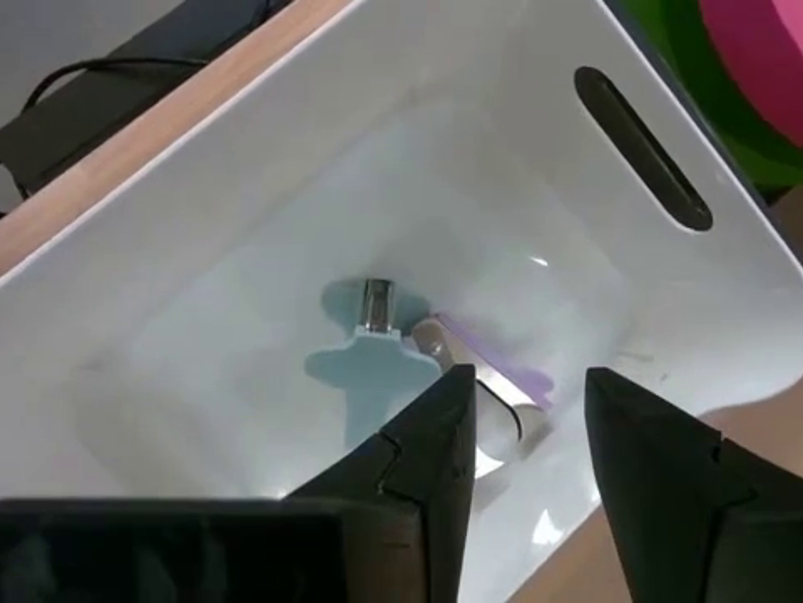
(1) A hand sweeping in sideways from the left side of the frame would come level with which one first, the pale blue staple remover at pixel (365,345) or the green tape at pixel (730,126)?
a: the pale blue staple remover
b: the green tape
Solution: a
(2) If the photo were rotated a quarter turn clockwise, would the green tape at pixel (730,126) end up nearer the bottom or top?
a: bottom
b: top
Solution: a
